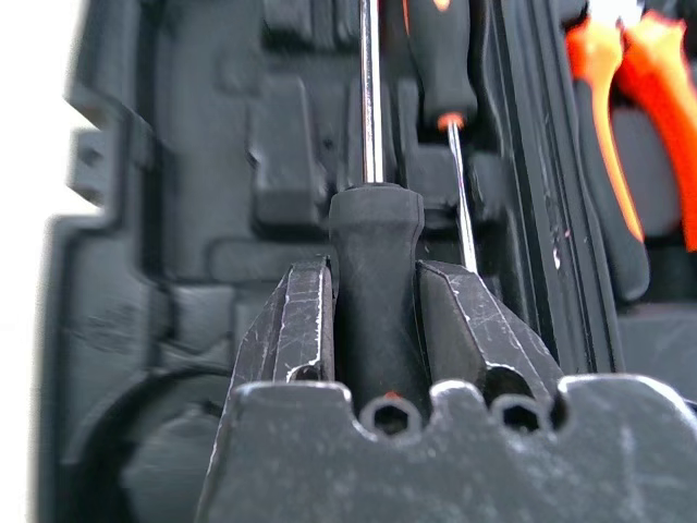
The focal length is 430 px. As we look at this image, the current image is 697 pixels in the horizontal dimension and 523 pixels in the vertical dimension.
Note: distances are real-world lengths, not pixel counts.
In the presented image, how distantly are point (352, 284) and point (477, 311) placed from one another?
26 mm

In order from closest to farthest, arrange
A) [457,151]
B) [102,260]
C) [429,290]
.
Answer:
[429,290] < [102,260] < [457,151]

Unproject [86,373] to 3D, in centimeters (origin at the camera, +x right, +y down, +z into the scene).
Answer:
(-7.0, 3.1, 11.4)

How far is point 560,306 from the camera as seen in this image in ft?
0.41

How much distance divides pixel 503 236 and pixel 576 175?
0.103 feet

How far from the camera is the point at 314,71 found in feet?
0.52

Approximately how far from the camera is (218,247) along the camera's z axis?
0.472 feet

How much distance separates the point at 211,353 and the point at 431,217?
0.08 meters

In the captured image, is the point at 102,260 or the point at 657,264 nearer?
the point at 102,260

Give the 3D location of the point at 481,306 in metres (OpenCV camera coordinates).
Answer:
(0.023, 0.008, 0.071)

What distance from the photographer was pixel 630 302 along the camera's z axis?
134 millimetres

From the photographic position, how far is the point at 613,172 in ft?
0.47

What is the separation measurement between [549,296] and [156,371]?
4.56 inches

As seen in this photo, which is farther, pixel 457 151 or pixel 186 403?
pixel 457 151

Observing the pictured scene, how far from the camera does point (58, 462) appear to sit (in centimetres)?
10.7

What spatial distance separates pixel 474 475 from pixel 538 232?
10.9 centimetres

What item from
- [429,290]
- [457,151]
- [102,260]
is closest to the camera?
[429,290]

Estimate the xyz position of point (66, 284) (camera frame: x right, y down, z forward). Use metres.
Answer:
(-0.077, 0.007, 0.118)

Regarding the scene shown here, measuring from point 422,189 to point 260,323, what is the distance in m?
0.08

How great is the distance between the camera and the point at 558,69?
14.8 cm

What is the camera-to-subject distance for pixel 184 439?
0.12 metres

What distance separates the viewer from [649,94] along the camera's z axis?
154 mm

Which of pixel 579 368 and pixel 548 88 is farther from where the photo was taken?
pixel 548 88
